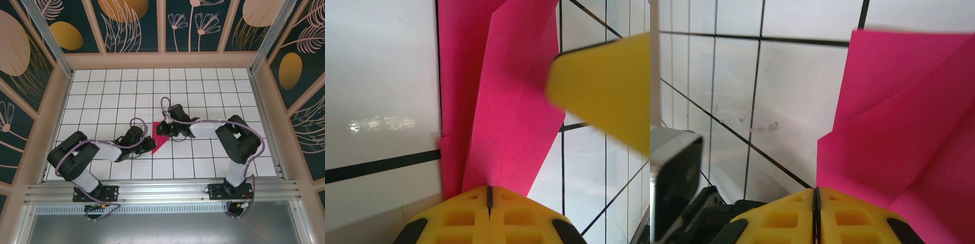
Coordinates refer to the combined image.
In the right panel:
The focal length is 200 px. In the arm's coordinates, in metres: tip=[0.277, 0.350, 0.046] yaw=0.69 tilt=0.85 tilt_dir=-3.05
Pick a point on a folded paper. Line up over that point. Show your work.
Folded paper: at (904, 127)
Where the gripper would land: (853, 181)
Gap right in the picture ≈ 0.030 m
Gap up in the picture ≈ 0.031 m
Picture right, in the arm's axes = (cos(yaw), sin(yaw)) = (cos(0.69), sin(0.69)) = (0.771, 0.637)
Picture up, in the arm's axes = (-sin(yaw), cos(yaw)) = (-0.637, 0.771)
Move = gap right * picture right + gap up * picture up = 0.030 * (0.771, 0.637) + 0.031 * (-0.637, 0.771) = (0.003, 0.043) m
Goal = tip + move = (0.277, 0.350) + (0.003, 0.043) = (0.280, 0.393) m
Length of the move = sqrt(0.003^2 + 0.043^2) = 0.043 m
Lined up already (within 0.02 m)? 0.043 >= 0.02, so no
